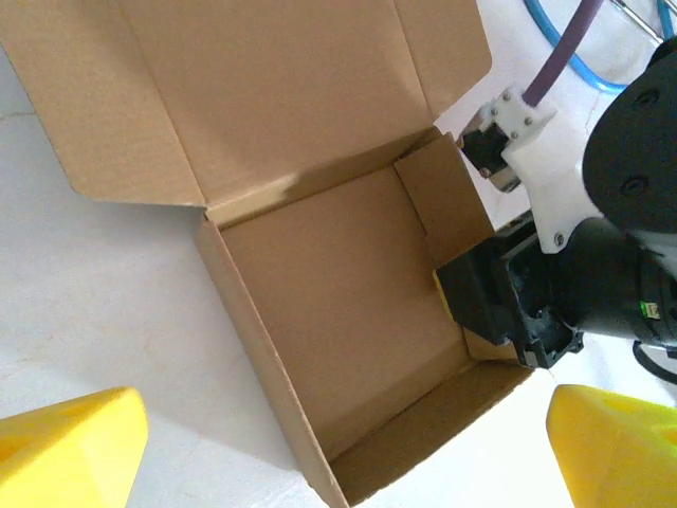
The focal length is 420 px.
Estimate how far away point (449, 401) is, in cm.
25.1
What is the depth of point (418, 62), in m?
0.228
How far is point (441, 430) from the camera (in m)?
0.223
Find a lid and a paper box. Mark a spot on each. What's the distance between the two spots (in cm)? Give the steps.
Lid: at (207, 103), depth ≈ 17.6 cm
Paper box: at (280, 116), depth ≈ 19.2 cm
Offset in the image plane ≈ 2.9 cm
Depth offset = 19.2 − 17.6 = 1.6 cm
Total distance = √(offset in the image plane² + depth offset²) = √(2.9² + 1.6²) = 3.3 cm
